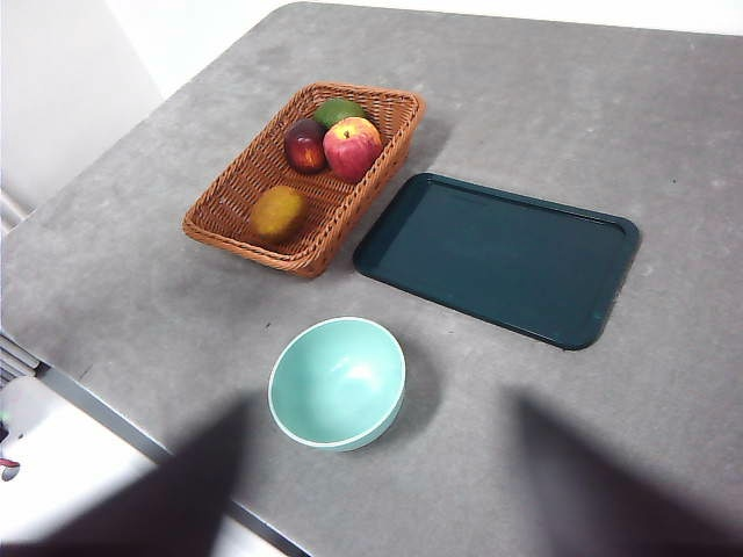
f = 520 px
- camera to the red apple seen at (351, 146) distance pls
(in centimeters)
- 60.6 cm
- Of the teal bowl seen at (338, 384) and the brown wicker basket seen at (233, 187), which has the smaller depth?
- The teal bowl
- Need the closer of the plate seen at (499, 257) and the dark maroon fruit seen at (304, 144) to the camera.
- The plate
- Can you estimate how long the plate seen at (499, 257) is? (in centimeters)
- 27.1 cm
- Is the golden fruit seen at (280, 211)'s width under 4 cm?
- No
